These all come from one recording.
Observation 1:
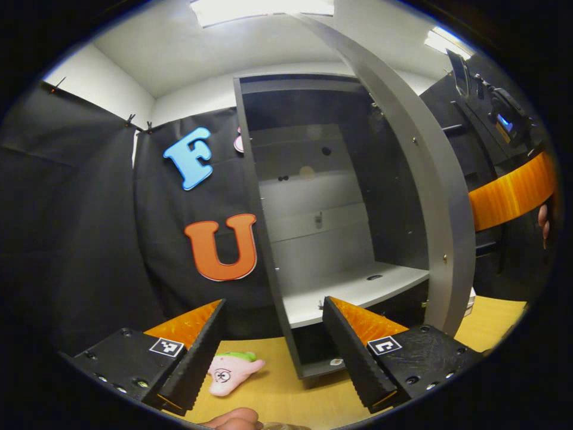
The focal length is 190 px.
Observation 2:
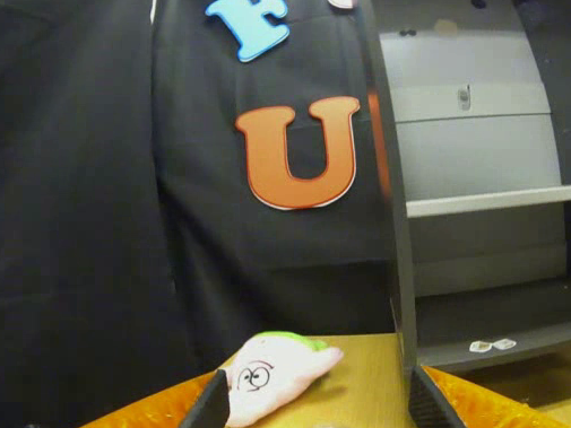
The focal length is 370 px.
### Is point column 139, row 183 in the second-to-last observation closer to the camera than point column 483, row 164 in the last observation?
no

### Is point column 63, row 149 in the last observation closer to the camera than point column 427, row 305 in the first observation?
no

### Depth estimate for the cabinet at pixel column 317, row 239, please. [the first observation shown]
approx. 562 mm

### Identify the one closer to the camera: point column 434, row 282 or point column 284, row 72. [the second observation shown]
point column 434, row 282

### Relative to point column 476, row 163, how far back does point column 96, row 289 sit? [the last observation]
approx. 167 mm

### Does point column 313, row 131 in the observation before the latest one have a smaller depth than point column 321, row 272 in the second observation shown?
yes

